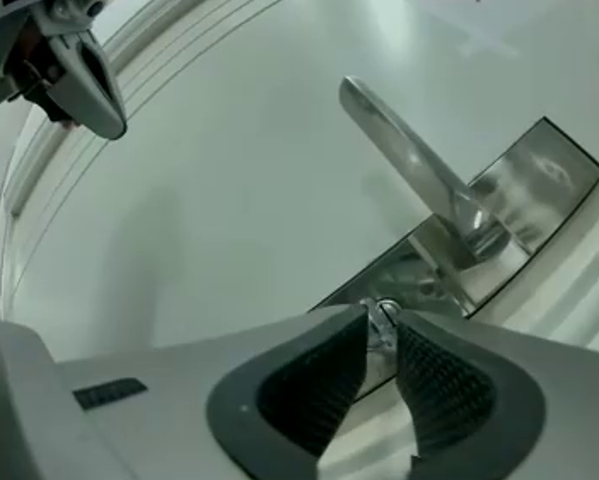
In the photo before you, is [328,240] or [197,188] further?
[197,188]

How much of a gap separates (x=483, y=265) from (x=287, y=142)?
8.00 inches

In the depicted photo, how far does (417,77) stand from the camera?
19.5 centimetres

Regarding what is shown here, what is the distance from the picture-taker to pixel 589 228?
0.10 meters

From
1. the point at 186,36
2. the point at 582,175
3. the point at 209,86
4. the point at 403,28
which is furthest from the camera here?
the point at 186,36

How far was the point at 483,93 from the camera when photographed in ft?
0.53

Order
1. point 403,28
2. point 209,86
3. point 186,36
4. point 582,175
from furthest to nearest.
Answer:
1. point 186,36
2. point 209,86
3. point 403,28
4. point 582,175

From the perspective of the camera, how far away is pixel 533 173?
0.13 m

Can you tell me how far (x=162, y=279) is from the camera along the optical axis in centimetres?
28.2

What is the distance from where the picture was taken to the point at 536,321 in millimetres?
108

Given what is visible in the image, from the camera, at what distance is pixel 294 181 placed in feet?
0.76

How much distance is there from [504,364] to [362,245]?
0.14m

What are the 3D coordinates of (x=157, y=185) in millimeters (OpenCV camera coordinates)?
(-180, -60, 323)

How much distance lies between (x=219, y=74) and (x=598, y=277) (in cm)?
45.9

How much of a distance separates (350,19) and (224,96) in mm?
191

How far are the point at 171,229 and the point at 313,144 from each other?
180mm

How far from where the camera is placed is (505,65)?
0.501 feet

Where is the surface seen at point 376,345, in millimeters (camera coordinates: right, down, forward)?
(47, 73, 167)

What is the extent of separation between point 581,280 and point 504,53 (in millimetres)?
229

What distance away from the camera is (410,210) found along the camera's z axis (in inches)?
7.02

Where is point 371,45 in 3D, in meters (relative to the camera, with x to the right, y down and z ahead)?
(0.067, -0.215, 0.227)

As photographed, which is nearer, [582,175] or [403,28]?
[582,175]
